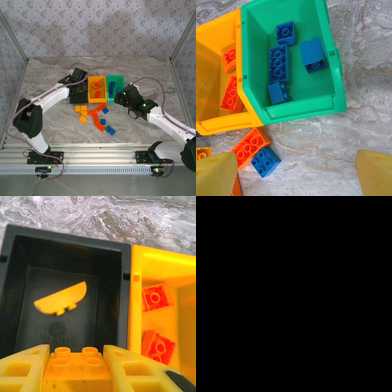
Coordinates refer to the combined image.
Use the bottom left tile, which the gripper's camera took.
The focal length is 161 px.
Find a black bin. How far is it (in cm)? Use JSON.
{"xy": [60, 333], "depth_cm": 20.5}
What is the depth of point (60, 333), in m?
0.20
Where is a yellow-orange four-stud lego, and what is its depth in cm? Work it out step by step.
Pixel: (77, 363)
Endpoints: (45, 369), (108, 369)
Span in pixels = 108 - 45 = 63 px
Physical span: about 2.6 cm
Depth = focal length * physical span / span in pixels = 161 * 2.6 / 63 = 6.6 cm
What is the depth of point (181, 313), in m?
0.22
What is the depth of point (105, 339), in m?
0.17
